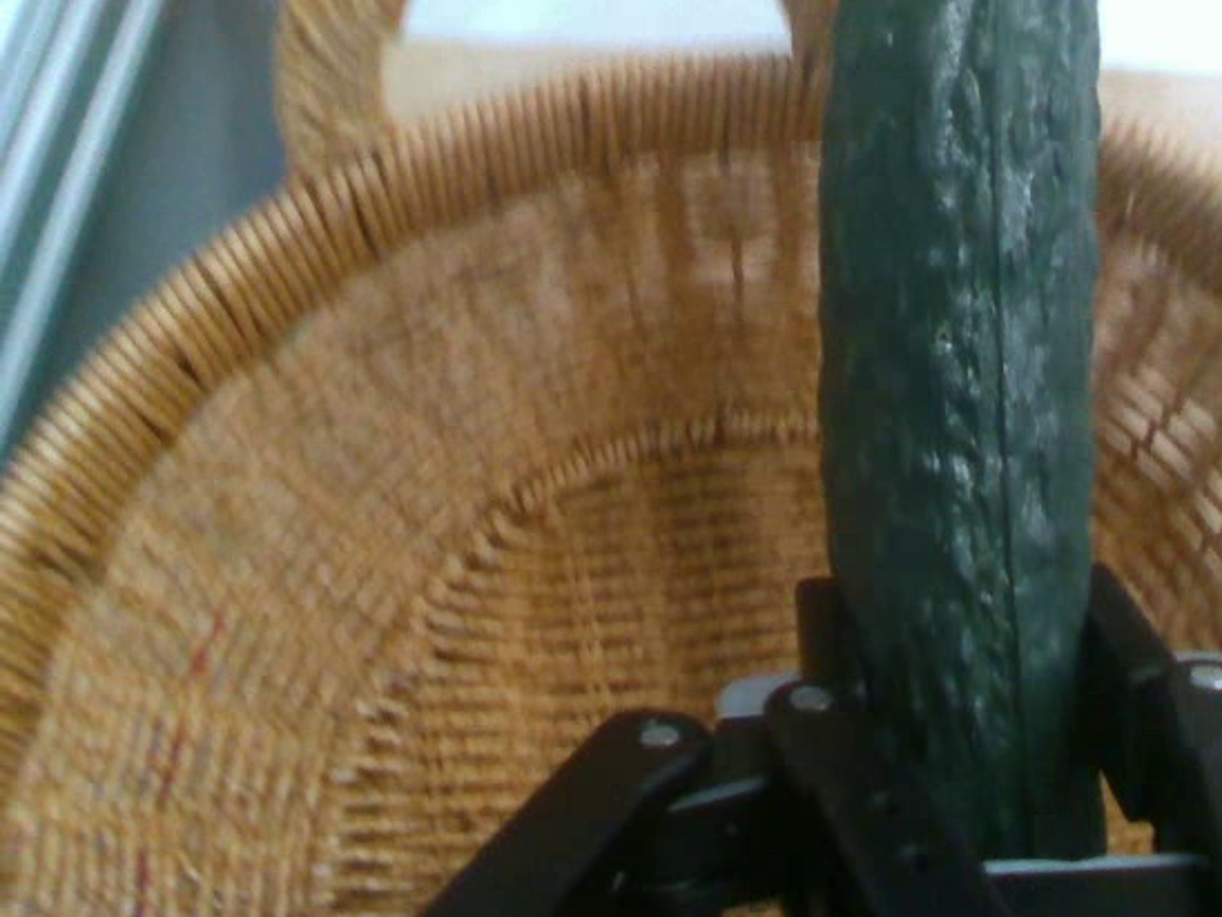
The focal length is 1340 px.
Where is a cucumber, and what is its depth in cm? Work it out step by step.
Position in the image: (962, 404)
Edge pixels: (821, 375), (1088, 374)
Span in pixels = √((1088 - 821)² + (375 - 374)²) = 267 px
Actual span ≈ 3.0 cm
Distance from the camera = focal length × actual span / span in pixels = 1340 × 3.0 / 267 = 15.1 cm
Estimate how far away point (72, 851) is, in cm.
23.8
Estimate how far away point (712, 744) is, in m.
0.134
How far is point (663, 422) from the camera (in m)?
0.289
